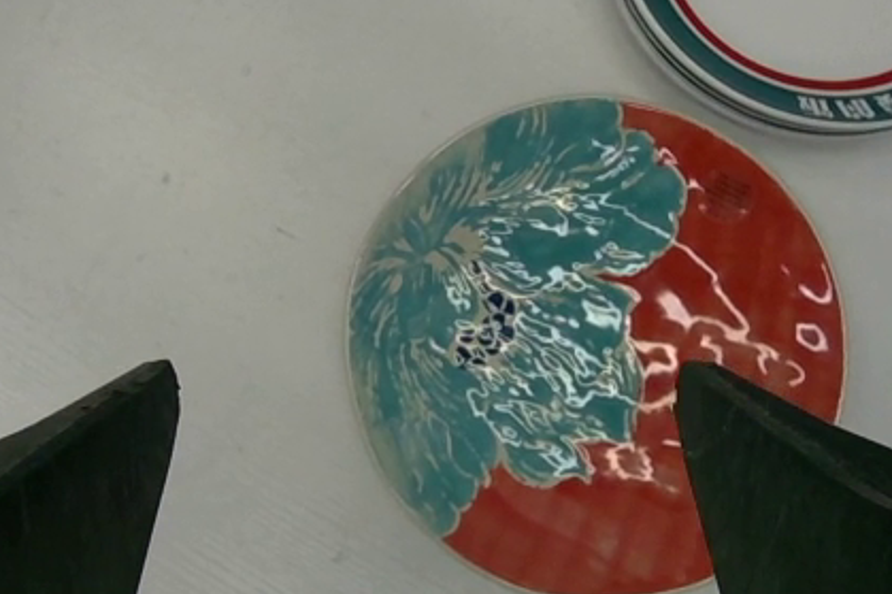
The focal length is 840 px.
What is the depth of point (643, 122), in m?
0.374
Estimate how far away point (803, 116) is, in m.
0.360
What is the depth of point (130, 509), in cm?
12.6
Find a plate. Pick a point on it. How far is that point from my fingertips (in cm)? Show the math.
Where the fingertips would meet: pixel (422, 384), depth ~ 14.9 cm
Plate: pixel (586, 245), depth ~ 37.3 cm
Ahead = object depth - fingertip depth = 37.3 - 14.9 = 22.4 cm
Right of the fingertips ~ 7.0 cm
Down from the fingertips ~ -2.6 cm
Distance = sqrt(ahead**2 + right**2 + down**2) = sqrt(22.4**2 + 7.0**2 + (-2.6)**2) = 23.6 cm
